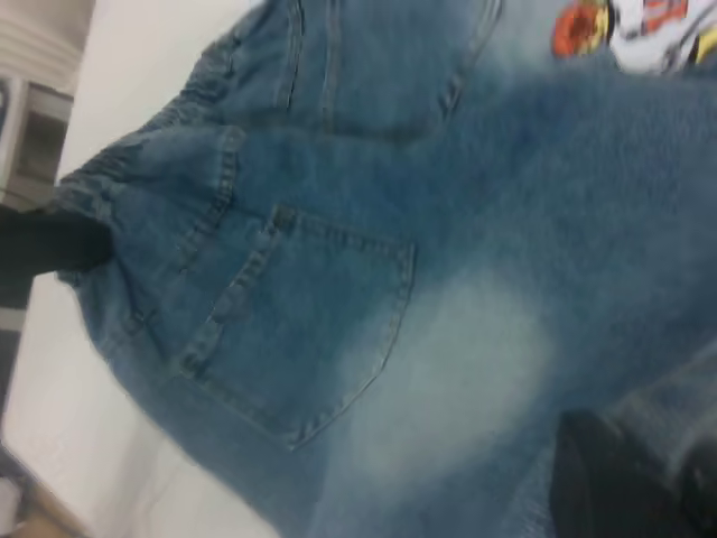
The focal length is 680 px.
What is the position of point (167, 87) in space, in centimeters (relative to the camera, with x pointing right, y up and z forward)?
(-19.2, 19.5, 71.2)

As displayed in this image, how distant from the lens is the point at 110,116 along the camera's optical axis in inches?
32.04

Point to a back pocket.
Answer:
(303, 337)

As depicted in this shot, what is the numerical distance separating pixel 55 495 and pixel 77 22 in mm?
645

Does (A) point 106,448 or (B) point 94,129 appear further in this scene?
(B) point 94,129

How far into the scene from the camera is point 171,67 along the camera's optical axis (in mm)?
720

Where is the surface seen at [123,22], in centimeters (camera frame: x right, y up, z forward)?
(-28.8, 31.8, 86.5)

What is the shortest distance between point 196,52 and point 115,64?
8.83 inches

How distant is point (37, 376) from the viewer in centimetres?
78.3

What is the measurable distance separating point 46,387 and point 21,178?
0.988 metres

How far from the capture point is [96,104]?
2.820ft

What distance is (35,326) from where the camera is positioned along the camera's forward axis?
823mm

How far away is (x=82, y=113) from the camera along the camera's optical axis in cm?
89.6

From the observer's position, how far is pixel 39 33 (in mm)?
931

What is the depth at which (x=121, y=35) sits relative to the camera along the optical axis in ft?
2.821

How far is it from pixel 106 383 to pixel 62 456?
109 mm
